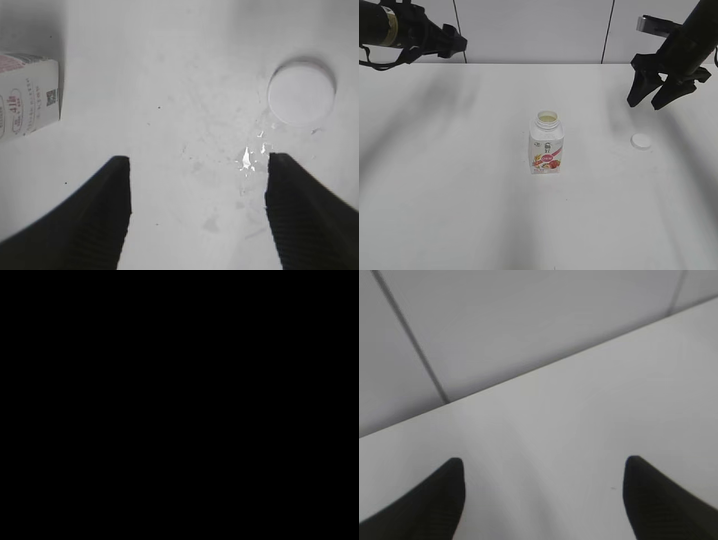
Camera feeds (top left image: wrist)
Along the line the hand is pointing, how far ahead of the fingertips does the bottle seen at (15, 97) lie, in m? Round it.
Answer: 0.11 metres
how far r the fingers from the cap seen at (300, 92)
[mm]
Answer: 113 millimetres
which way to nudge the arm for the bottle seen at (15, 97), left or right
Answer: left
